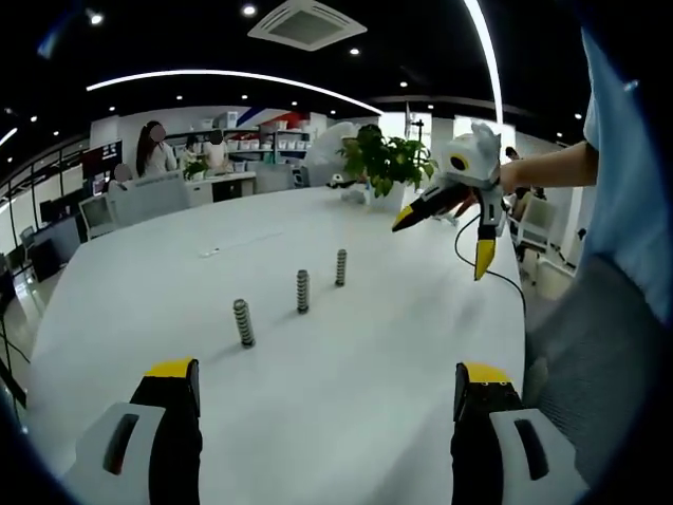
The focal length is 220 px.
**Question:** From the camera, how far is the spot at (315, 354) (metres)? Reply in plain English.
**Answer:** About 0.217 m.

**Question:** Measure how much further back the potted plant located at (386, 162) is relative to the spot at (286, 376). (in metres) Reply in plain English.
**Answer:** Around 0.566 m deeper.

**Question:** What's the range from the camera to the spot at (287, 123) (metres)? Reply in plain English.
**Answer:** About 5.660 m from the camera.

**Question:** Taking depth into account, what's the distance between the spot at (287, 123) and the potted plant located at (386, 162) (metres)? Reply in plain English.
**Answer:** The distance is about 6.232 m.

**Question:** depth check: the spot at (287, 339) beyond the spot at (419, 409)? Answer yes or no.
**Answer:** yes

**Question:** I'd like the distance from the camera to the spot at (165, 333). (in metres) Reply in plain English.
**Answer:** Approximately 0.208 m.

